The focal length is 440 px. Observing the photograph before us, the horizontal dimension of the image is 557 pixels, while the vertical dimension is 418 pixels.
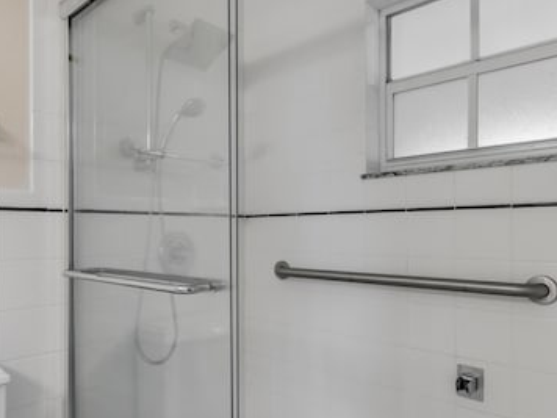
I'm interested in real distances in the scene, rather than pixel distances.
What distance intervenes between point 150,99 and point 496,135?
42.5 inches

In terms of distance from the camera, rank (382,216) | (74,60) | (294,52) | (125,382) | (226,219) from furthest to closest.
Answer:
(294,52) > (382,216) > (74,60) > (125,382) > (226,219)

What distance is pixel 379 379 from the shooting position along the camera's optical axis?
1585 millimetres

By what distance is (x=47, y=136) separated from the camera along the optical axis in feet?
4.19

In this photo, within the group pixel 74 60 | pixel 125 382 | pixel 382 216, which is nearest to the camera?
pixel 125 382

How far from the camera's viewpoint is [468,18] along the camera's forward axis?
1593 millimetres

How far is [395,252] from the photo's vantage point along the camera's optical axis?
1568mm

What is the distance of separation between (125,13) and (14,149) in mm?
502

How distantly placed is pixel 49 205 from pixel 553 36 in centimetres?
156

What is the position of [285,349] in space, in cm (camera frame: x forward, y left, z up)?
(189, -2, -61)

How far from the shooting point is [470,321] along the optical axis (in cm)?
140

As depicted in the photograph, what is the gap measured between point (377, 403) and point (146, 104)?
1.27m

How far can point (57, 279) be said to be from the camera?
4.22 ft

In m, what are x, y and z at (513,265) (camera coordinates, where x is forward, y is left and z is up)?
(1.33, -0.64, -0.16)

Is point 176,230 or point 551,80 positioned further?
point 551,80

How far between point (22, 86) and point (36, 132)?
135 millimetres

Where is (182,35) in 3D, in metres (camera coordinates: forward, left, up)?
(0.97, 0.22, 0.38)

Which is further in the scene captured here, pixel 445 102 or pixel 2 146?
pixel 445 102

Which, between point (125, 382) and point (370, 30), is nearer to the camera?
point (125, 382)

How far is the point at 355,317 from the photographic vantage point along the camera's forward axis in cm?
166

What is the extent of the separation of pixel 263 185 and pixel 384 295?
73cm

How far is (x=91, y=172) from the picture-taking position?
4.05ft

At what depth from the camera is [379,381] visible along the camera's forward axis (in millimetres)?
1584
